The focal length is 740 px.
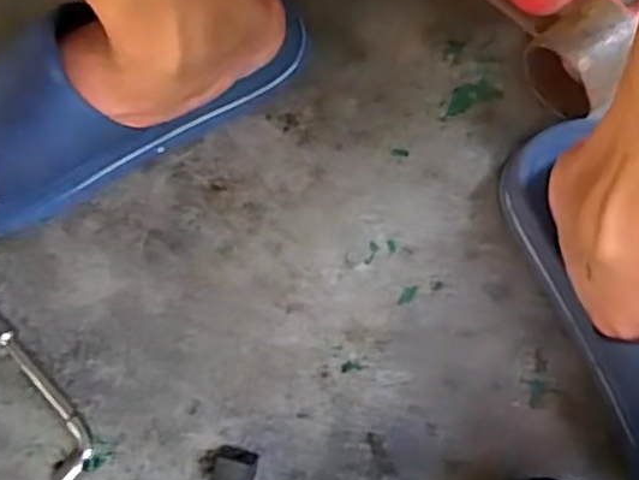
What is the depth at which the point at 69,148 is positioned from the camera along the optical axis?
46.4 cm

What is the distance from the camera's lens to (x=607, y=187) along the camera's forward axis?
13.34 inches

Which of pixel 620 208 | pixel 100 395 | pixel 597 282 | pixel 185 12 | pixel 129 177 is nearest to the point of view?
pixel 620 208

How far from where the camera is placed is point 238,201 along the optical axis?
499mm

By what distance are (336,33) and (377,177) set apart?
12.3 centimetres

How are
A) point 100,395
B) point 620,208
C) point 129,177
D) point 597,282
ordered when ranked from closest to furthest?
point 620,208, point 597,282, point 100,395, point 129,177

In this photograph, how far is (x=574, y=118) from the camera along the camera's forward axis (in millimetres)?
457

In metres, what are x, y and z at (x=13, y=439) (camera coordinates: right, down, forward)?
(-0.187, 0.123, 0.459)

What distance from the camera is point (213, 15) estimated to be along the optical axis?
0.431 m

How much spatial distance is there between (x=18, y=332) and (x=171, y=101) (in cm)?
18.0

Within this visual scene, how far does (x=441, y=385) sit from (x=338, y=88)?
0.217 m

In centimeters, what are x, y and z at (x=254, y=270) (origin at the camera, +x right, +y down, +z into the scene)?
(-4.2, 2.0, 47.8)

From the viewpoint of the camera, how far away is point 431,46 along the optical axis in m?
0.520

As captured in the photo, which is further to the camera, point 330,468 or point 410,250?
point 410,250

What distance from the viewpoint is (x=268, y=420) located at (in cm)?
44.1

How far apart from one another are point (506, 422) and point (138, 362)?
228mm

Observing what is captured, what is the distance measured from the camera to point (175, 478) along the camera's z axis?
43.4cm

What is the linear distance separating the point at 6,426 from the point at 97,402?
0.192ft

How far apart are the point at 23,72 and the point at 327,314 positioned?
24.0cm

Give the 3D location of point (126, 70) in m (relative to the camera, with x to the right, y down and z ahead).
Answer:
(-0.113, -0.099, 0.438)

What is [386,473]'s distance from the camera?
41.9 centimetres

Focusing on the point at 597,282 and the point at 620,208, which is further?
the point at 597,282

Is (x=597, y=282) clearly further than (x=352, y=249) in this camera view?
No
